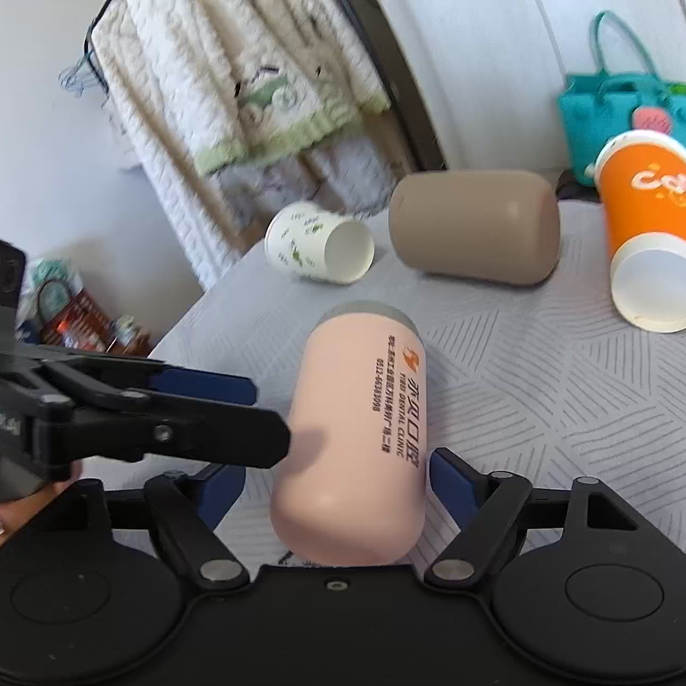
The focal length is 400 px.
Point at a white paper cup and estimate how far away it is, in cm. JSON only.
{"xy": [315, 248], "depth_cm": 29.3}
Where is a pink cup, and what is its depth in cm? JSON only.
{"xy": [358, 422], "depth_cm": 13.1}
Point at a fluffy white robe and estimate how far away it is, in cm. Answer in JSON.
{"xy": [236, 90], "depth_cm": 58.7}
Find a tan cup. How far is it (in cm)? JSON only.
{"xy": [474, 232], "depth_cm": 21.9}
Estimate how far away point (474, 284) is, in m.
0.258
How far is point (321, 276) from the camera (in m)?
0.312
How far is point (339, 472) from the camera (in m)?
0.119
